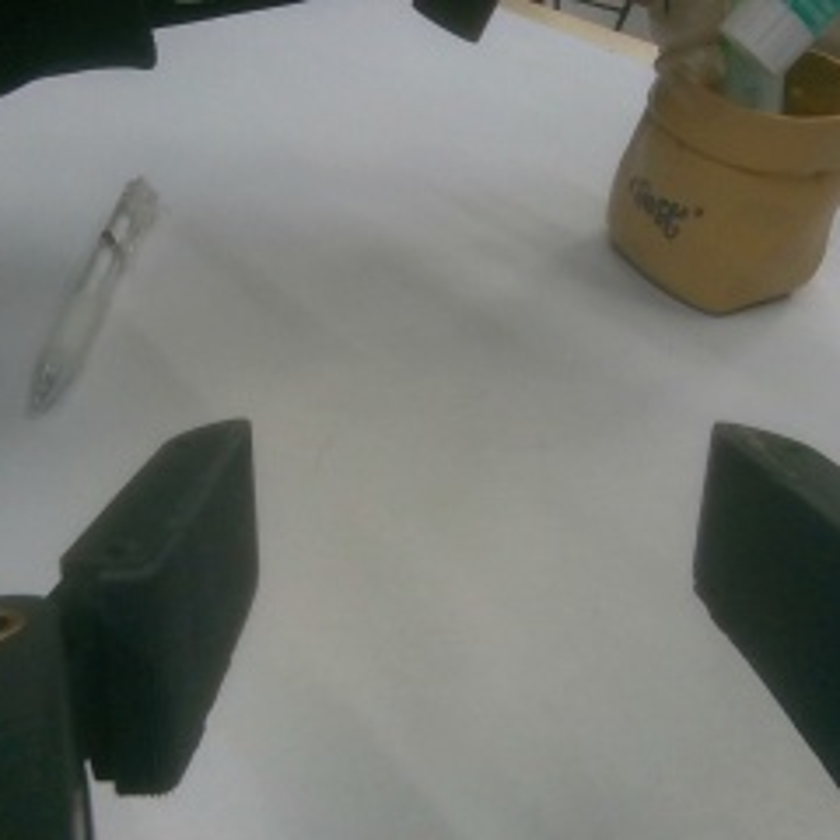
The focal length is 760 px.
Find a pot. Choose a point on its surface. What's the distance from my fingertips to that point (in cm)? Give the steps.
Where the fingertips would meet: pixel (468, 464), depth ≈ 11.2 cm
Pot: pixel (736, 201), depth ≈ 25.8 cm
Ahead = object depth - fingertip depth = 25.8 - 11.2 = 14.6 cm
Right of the fingertips ≈ 10.3 cm
Down from the fingertips ≈ -8.1 cm
Distance = √(ahead² + right² + down²) = √(14.6² + 10.3² + (-8.1)²) = 19.6 cm
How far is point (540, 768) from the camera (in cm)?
16.4
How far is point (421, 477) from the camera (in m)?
0.224
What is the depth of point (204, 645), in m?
0.078
